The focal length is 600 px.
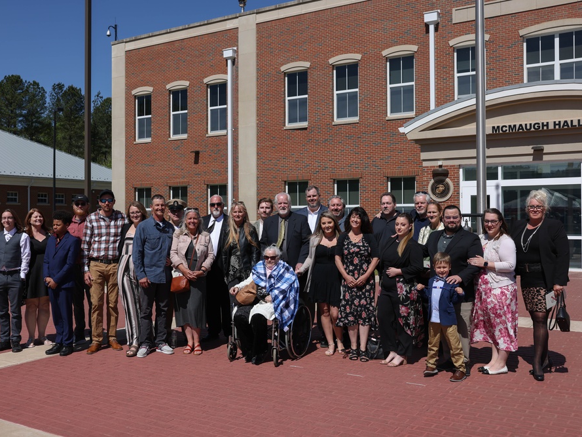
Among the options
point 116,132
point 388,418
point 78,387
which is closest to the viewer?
point 388,418

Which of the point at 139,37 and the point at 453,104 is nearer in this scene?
the point at 453,104

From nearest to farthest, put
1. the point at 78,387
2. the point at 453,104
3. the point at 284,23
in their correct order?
the point at 78,387 → the point at 453,104 → the point at 284,23

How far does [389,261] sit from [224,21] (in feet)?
59.4

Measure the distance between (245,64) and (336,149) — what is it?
16.3 feet

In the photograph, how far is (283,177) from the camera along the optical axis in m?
21.6

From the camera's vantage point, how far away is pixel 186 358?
7.72 metres

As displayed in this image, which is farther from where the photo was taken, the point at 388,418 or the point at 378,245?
the point at 378,245

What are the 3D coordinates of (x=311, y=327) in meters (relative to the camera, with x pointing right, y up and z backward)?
(0.27, -1.44, -7.98)

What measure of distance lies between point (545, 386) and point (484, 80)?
20.4 feet

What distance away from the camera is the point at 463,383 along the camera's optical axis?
647 centimetres

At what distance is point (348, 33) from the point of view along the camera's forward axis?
20.2m

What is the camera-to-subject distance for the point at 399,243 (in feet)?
23.5

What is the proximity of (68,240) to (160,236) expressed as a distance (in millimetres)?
1282

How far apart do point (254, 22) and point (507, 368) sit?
59.1ft

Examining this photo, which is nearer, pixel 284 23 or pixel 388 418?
pixel 388 418

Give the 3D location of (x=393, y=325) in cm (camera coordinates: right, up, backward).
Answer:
(123, -128, -725)

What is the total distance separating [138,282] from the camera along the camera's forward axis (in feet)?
26.1

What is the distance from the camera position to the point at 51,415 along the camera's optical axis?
5.54 metres

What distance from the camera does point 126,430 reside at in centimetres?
511

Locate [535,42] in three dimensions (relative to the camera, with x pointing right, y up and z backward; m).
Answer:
(7.13, 5.12, -17.68)

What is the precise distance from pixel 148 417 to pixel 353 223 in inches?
133

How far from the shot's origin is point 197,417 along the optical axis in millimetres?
5433
